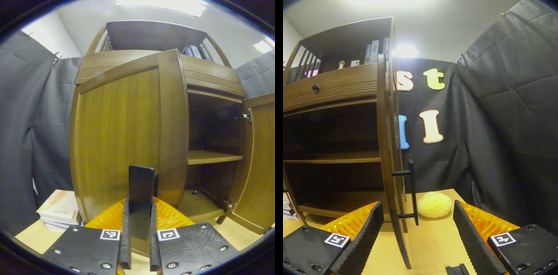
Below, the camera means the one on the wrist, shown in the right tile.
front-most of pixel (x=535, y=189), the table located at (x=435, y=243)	the table located at (x=435, y=243)
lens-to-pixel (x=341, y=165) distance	78.4 centimeters
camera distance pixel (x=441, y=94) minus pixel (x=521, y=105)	78.0 centimeters
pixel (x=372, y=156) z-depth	46.2 centimeters
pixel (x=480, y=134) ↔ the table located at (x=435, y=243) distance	86.3 centimeters
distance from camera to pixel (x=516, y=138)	62.4 centimeters
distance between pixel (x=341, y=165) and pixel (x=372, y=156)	47.8 centimeters
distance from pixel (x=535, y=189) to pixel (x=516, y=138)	31.1 centimeters
